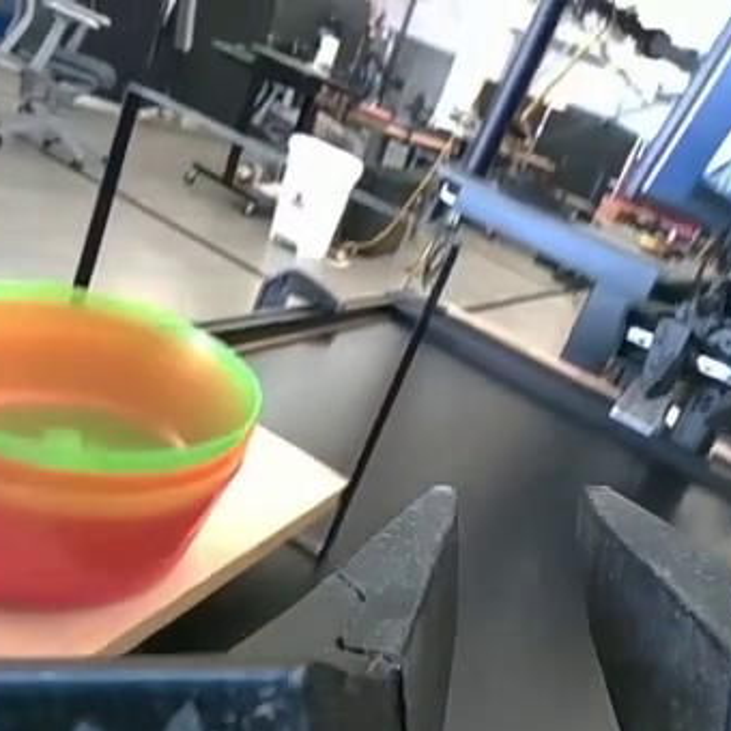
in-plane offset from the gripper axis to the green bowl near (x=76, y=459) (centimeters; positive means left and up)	(11.4, -2.5)
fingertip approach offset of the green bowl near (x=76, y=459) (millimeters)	74
